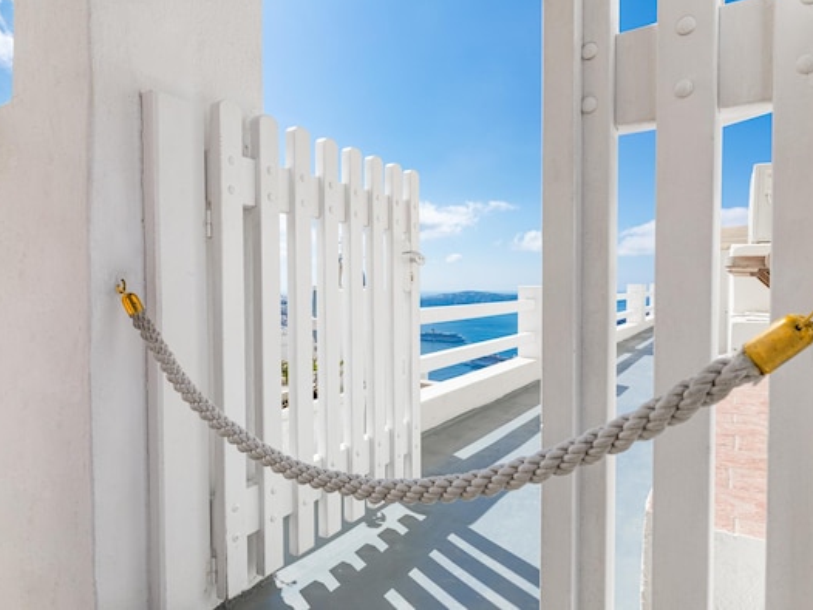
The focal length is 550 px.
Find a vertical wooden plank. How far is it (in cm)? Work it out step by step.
Position in the image: (227, 334)
Opposite edges: (227, 102), (232, 593)
Apparent span = sqrt((232 - 227)^2 + (593 - 102)^2) = 491 px
Real span ≈ 113.8 cm
Distance = focal length * real span / apparent span = 550 * 113.8 / 491 = 127.5 cm
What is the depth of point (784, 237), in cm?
78.3
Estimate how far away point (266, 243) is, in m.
1.361
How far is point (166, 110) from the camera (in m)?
1.167
